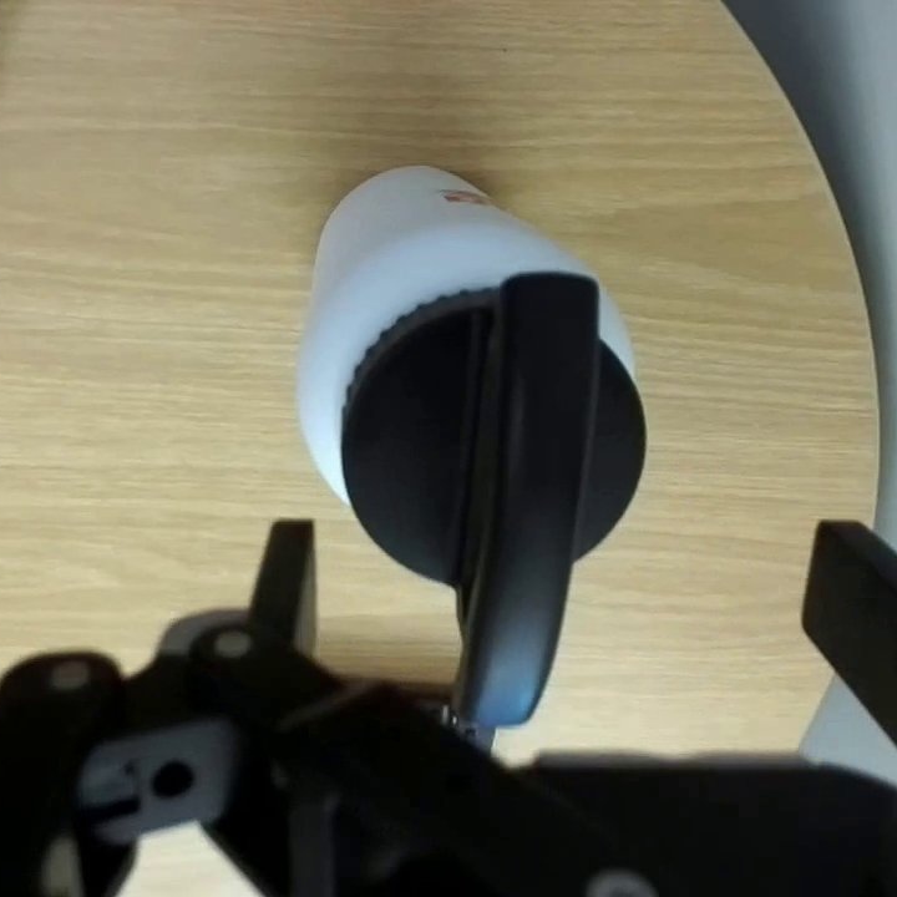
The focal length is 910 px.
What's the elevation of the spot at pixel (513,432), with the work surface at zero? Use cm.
28.5 centimeters
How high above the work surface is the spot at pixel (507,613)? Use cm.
28.6 centimeters
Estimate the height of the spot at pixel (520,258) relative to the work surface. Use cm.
21.0 centimeters
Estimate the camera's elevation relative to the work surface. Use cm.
42.9 centimeters
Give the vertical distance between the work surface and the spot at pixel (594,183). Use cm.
0.0 centimeters
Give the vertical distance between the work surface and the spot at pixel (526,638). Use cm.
28.6 centimeters
